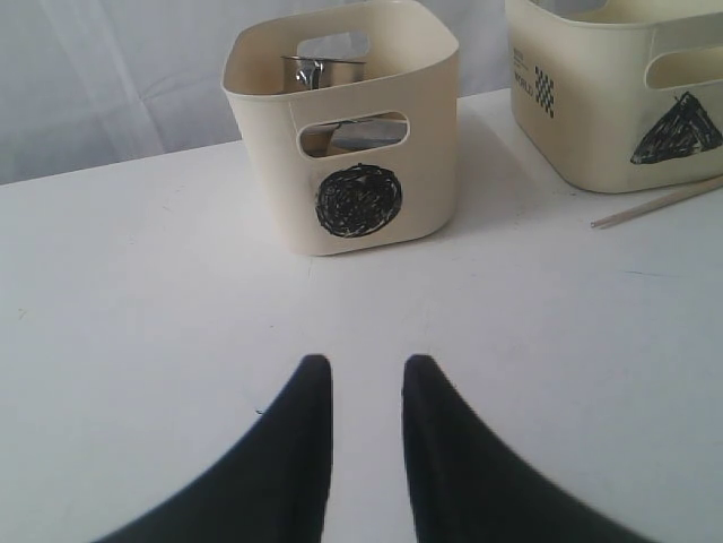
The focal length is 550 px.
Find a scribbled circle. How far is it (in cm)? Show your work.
Position in the image: (359, 197)
Endpoints: (318, 215), (400, 186)
Span in pixels = sqrt((400 - 318)^2 + (215 - 186)^2) = 87 px
Real span: about 6.8 cm
Distance = focal length * real span / span in pixels = 550 * 6.8 / 87 = 43.0 cm
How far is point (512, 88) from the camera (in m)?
0.61
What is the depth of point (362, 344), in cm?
38.3
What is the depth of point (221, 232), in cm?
53.6
